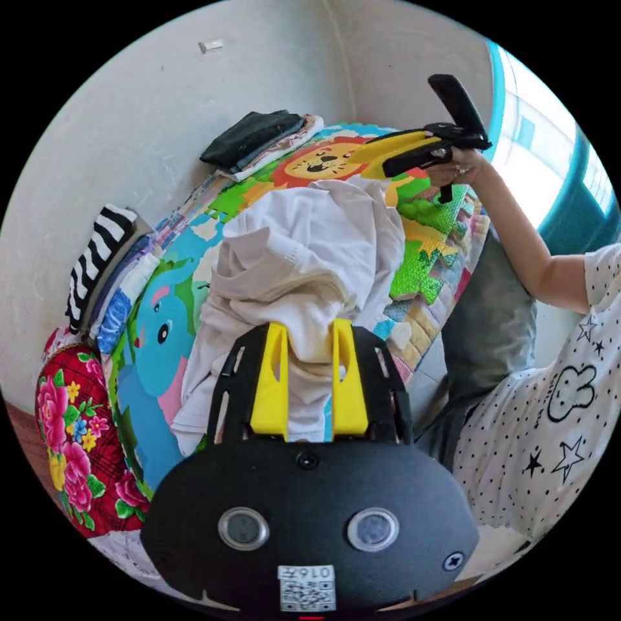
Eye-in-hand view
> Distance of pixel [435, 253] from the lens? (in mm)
264
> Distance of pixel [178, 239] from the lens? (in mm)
513
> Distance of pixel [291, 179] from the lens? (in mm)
446
